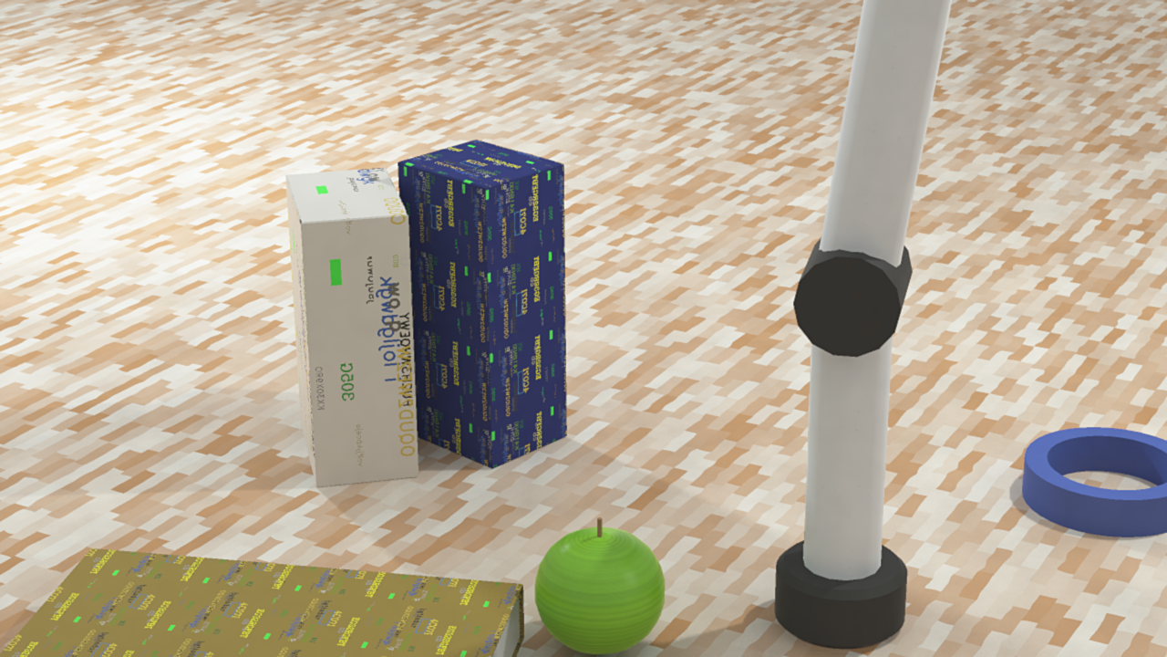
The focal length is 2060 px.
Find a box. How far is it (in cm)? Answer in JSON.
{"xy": [487, 299], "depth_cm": 124.4}
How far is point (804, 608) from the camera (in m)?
1.07
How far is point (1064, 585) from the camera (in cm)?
114.2
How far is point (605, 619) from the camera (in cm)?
104.3
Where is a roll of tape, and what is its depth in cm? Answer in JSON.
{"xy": [1093, 501], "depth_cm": 119.1}
